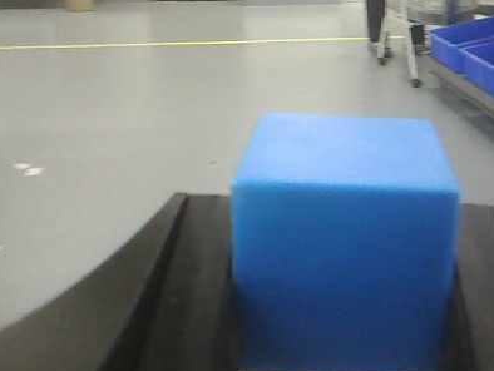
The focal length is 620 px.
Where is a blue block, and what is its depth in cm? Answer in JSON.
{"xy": [346, 201], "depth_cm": 8.9}
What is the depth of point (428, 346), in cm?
9.8
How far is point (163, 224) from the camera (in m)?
0.101
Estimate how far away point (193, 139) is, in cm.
265.1
